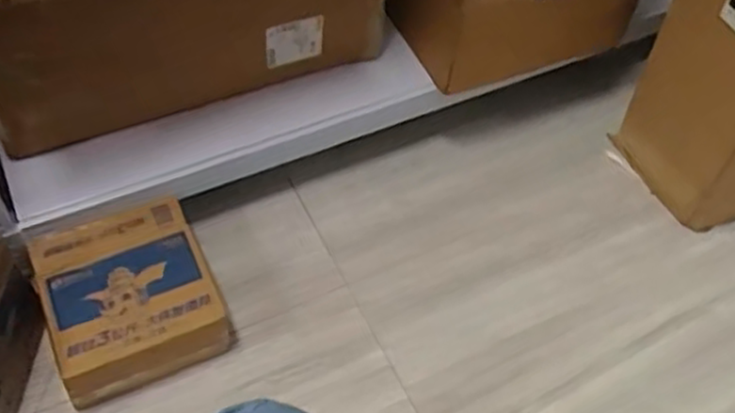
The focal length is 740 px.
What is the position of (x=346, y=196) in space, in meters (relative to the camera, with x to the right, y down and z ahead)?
(-0.033, -0.016, 1.168)

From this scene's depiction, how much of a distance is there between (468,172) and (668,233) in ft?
1.069

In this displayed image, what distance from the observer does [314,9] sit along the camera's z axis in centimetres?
97.8

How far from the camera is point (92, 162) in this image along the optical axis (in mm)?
1008

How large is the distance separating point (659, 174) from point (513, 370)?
43.1 centimetres

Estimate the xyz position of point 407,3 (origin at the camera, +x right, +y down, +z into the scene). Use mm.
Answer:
(54, -276, 999)

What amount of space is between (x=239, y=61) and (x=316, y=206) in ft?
0.844

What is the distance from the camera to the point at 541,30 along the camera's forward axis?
1055 millimetres

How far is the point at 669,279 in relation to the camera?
3.656 feet

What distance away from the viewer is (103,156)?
3.326 feet

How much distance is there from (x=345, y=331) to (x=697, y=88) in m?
0.623

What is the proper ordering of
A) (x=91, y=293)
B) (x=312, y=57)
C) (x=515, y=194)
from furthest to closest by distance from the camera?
(x=515, y=194), (x=312, y=57), (x=91, y=293)

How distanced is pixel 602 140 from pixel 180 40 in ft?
2.403

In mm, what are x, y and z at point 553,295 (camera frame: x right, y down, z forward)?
(273, 131, 1090)

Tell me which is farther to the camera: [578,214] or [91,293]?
[578,214]

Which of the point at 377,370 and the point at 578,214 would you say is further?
the point at 578,214

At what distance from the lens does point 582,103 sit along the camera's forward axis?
1.306 m

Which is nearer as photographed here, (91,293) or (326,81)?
(91,293)

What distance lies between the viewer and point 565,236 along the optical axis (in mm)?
1165

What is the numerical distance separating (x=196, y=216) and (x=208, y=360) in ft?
0.808

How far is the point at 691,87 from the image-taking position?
1.098 m

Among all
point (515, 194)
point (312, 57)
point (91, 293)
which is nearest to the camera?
point (91, 293)

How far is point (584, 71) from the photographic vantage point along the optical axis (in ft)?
4.258
